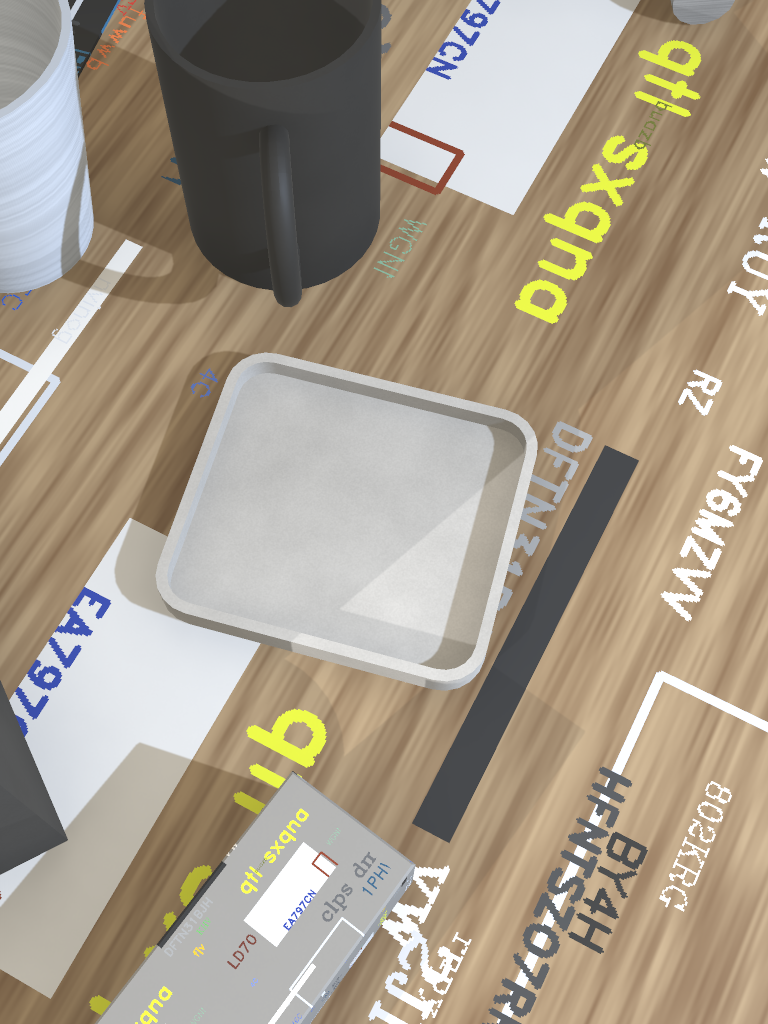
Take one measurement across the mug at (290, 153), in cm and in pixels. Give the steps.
Actual size ≈ 7.4 cm
Endpoints: (175, 153), (380, 153)
Size in the image = 380 - 175 = 205 px
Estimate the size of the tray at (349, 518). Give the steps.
Actual size ≈ 11.7 cm
Endpoints: (190, 477), (509, 560)
Size in the image = √((509 - 190)² + (560 - 477)²) = 330 px
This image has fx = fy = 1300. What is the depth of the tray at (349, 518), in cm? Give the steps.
Depth = focal length · actual size / size in the image = 1300 · 11.7 / 330 = 46.1 cm
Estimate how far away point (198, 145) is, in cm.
44.4
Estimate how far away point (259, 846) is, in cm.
38.7
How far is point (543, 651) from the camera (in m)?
0.45
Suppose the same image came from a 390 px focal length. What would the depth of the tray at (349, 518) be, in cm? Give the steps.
Depth = focal length · actual size / size in the image = 390 · 11.7 / 330 = 13.8 cm
